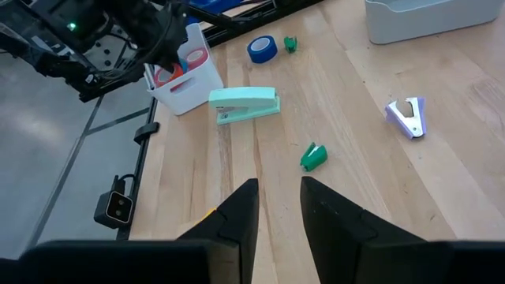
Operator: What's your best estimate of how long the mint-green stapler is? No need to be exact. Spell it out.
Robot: Eleven centimetres.
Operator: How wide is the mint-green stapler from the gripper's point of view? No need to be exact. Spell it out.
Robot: Six centimetres.
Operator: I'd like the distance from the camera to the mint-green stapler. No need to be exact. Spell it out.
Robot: Forty-three centimetres.
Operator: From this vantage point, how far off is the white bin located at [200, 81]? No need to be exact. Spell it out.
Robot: Forty-eight centimetres.
